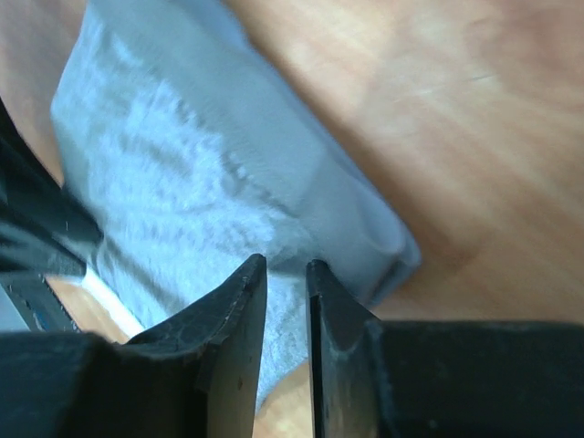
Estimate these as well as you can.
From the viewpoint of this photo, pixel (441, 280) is 4.8 inches away.
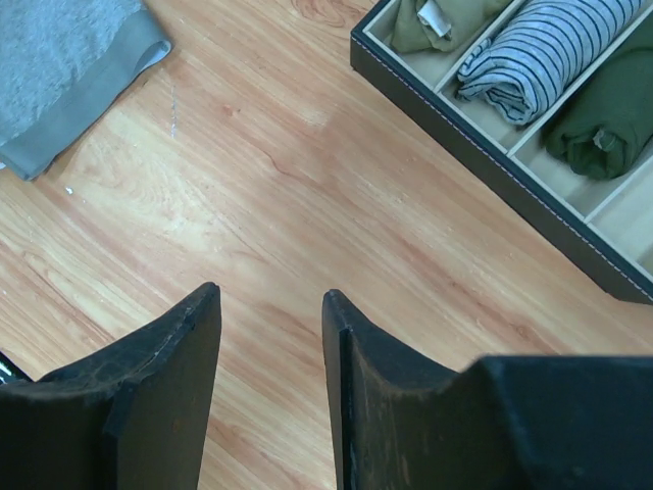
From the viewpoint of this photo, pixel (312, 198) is 12.6 inches away.
